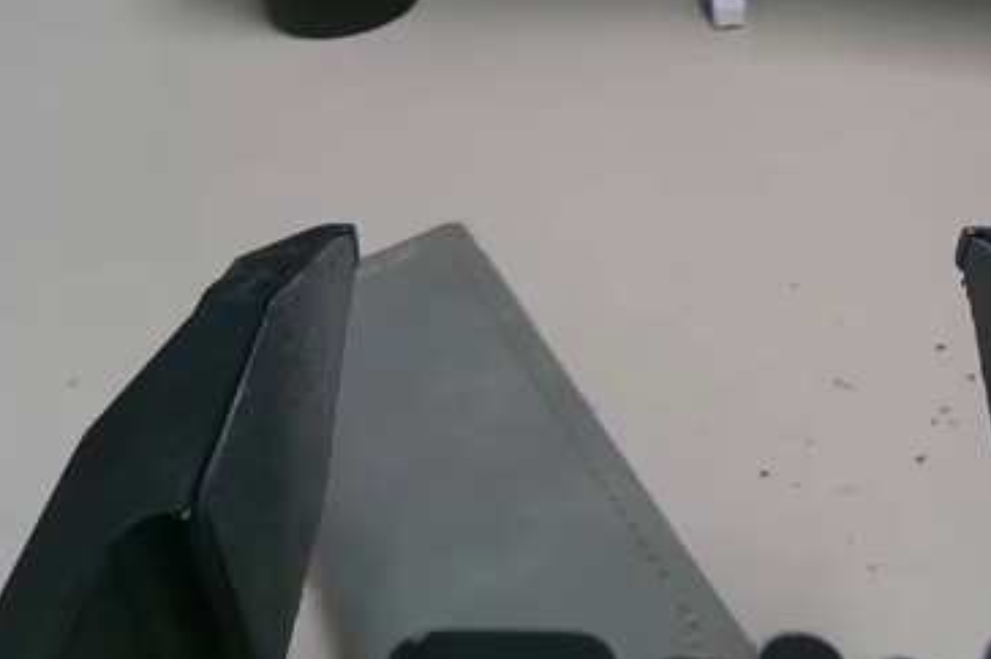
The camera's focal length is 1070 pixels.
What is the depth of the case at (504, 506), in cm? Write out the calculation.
True size ≈ 6.0 cm
Edges: (329, 625), (609, 435)
Apparent size = √((609 - 329)² + (625 - 435)²) = 338 px
Distance = focal length × true size / apparent size = 1070 × 6.0 / 338 = 19.0 cm
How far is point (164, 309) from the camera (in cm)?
28.5
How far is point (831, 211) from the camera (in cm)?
29.5
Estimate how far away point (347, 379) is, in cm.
21.7
